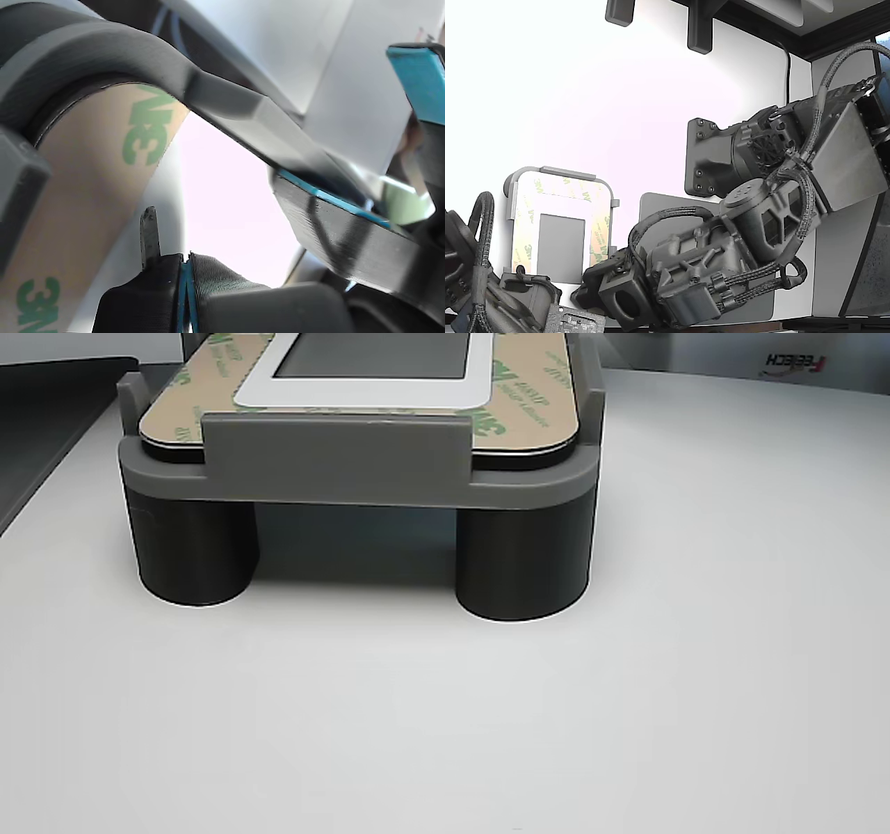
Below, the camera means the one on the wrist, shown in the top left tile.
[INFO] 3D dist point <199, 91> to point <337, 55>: 242 mm
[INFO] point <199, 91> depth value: 115 mm
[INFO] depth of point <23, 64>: 84 mm
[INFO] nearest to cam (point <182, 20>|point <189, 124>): Point <189, 124>
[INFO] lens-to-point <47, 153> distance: 87 mm
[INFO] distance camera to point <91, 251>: 106 mm
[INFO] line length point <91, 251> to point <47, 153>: 30 mm
